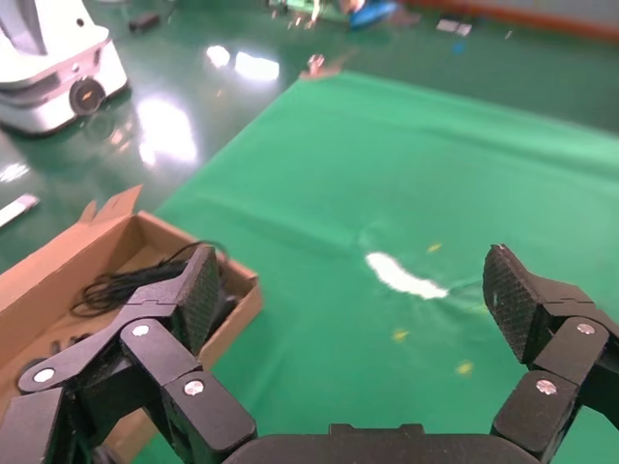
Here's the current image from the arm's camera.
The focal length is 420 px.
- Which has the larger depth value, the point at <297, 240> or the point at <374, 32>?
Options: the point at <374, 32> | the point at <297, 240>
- the point at <374, 32>
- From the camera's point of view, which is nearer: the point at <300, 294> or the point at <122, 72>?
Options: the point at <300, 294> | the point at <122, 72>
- the point at <300, 294>
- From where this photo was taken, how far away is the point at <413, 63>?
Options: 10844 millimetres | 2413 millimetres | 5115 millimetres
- 2413 millimetres
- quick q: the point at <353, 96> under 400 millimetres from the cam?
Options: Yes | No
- No
